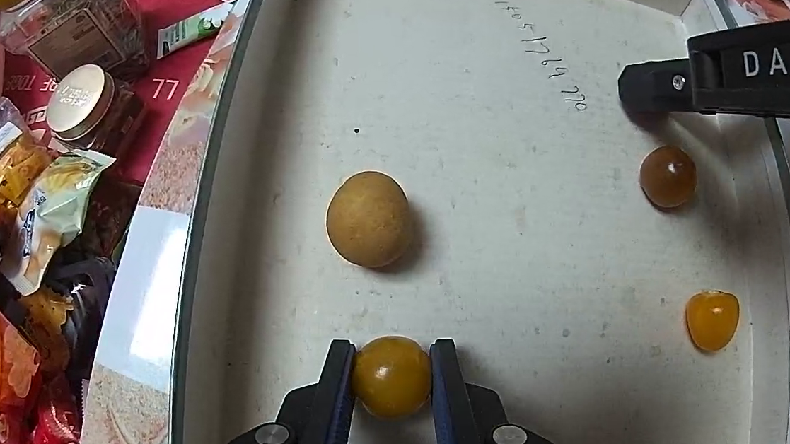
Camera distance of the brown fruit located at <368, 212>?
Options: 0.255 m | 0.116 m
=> 0.116 m
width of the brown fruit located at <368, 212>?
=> 0.024 m.
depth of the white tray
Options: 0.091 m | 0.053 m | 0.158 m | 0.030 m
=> 0.158 m
